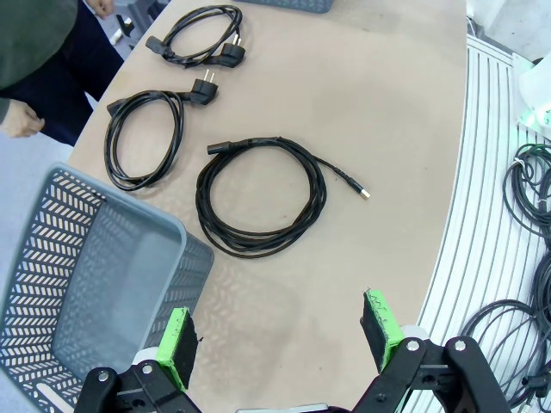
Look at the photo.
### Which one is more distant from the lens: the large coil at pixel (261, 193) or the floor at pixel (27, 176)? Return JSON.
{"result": "floor"}

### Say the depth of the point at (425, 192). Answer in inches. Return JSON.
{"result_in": 15.3}

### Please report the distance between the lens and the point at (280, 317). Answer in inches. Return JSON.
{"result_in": 14.6}

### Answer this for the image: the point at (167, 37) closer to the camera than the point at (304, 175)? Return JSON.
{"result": false}

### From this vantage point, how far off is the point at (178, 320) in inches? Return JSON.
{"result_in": 4.7}

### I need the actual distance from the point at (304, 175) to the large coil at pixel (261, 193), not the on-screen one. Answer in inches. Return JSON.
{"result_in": 2.4}

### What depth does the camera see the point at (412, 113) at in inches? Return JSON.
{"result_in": 16.4}

